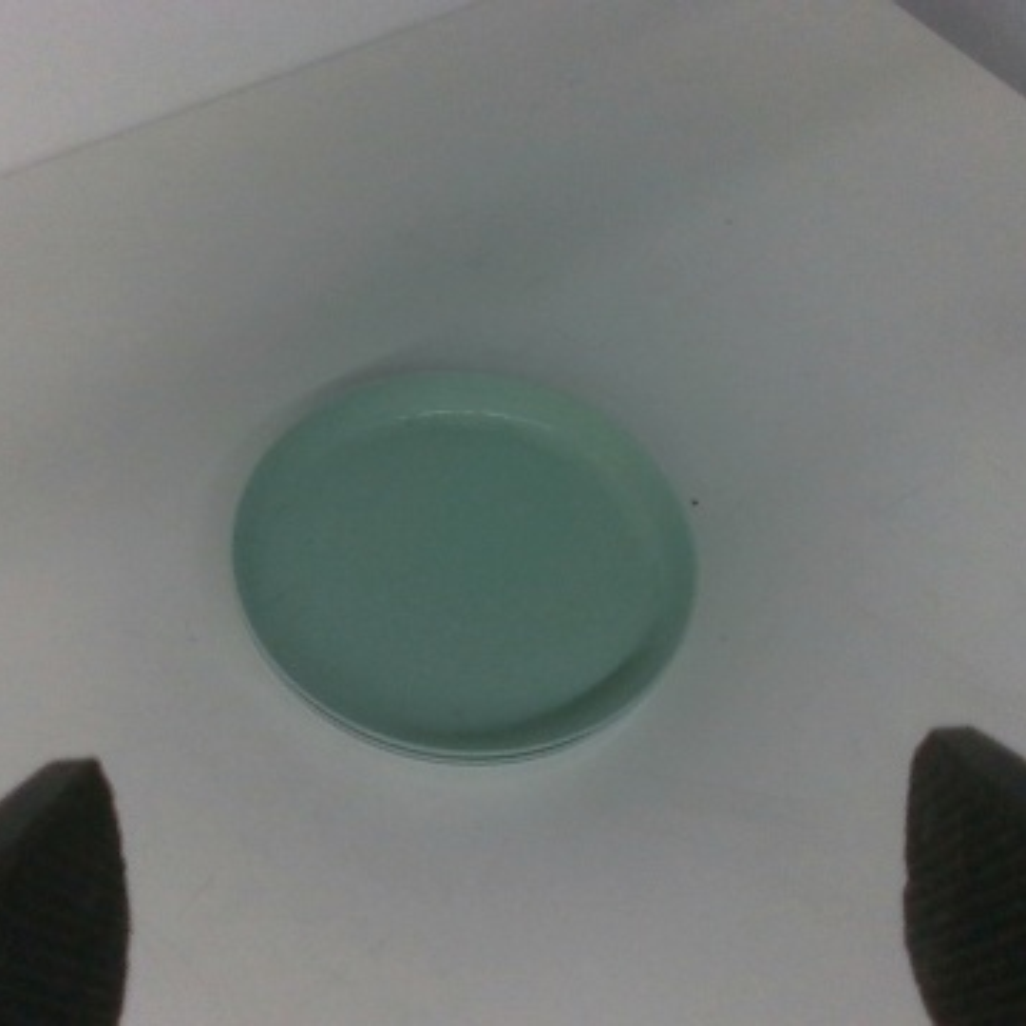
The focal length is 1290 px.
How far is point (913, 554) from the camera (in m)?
0.57
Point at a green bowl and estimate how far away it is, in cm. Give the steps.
Location: (468, 557)
Edge pixels: (235, 565), (693, 565)
Apparent size = 693 - 235 = 458 px
Actual size ≈ 19.3 cm
Depth = focal length × actual size / apparent size = 1290 × 19.3 / 458 = 54.4 cm
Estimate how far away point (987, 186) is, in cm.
73.4
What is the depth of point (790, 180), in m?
0.73
